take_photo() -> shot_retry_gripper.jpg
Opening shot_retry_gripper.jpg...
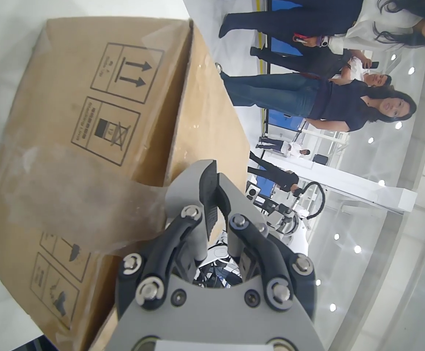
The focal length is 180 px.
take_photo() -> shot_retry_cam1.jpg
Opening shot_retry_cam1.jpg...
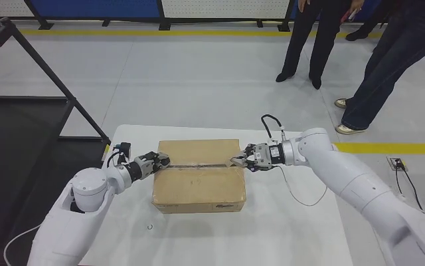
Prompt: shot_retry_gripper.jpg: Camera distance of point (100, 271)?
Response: 10.1 cm

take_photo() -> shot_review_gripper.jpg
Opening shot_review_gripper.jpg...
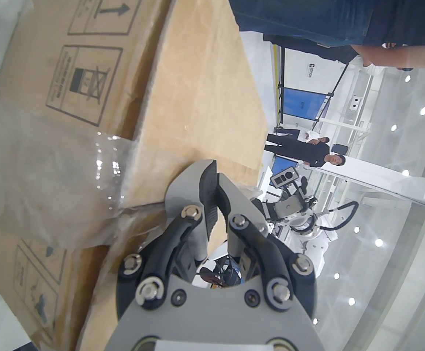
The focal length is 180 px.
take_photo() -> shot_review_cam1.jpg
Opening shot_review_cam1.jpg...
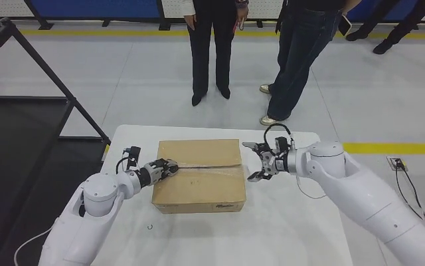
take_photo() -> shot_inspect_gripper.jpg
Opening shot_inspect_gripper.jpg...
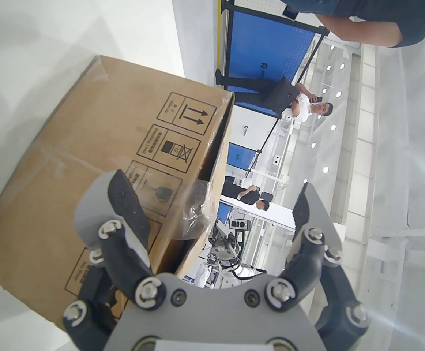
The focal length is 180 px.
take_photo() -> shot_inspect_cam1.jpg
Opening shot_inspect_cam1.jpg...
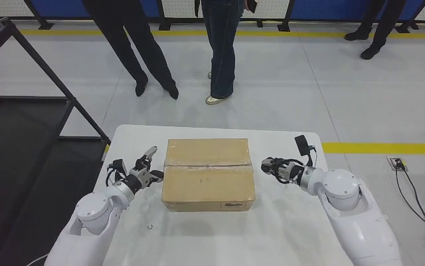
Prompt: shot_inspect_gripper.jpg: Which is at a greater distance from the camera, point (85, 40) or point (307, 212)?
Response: Point (85, 40)

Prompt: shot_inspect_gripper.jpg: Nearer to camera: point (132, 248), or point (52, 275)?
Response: Point (132, 248)

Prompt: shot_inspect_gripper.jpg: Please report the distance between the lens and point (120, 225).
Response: 7.8 cm

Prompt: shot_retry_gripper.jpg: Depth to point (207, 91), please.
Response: 12.8 cm

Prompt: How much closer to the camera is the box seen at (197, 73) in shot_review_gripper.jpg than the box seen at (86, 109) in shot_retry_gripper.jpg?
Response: 2.1 cm

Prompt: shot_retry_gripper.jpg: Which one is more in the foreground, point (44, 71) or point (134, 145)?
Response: Point (134, 145)

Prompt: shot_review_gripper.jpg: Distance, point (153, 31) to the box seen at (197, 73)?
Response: 3.1 cm

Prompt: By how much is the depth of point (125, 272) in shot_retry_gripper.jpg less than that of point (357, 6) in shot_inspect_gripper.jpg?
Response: 53.5 cm

